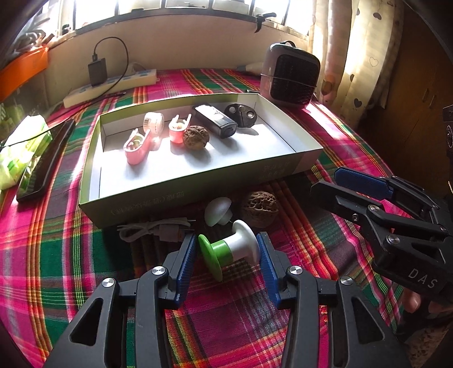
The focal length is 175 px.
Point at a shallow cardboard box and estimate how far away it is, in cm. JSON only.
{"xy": [198, 188], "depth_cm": 13.3}
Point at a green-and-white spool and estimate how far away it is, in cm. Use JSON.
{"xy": [228, 250], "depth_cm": 10.3}
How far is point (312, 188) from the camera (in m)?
0.111
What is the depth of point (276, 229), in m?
0.147
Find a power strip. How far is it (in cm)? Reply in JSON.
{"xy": [113, 87], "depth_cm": 28.8}
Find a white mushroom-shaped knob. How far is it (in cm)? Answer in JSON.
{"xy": [218, 209], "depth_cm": 12.4}
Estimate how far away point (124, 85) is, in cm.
29.7
